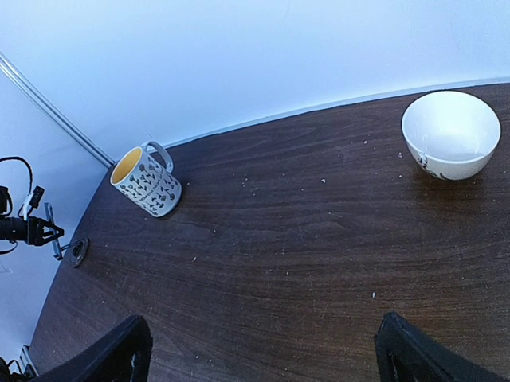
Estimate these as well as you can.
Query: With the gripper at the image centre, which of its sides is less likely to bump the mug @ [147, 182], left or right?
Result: Right.
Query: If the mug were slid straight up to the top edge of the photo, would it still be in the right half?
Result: No.
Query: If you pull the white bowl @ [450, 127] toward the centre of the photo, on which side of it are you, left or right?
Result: Left.
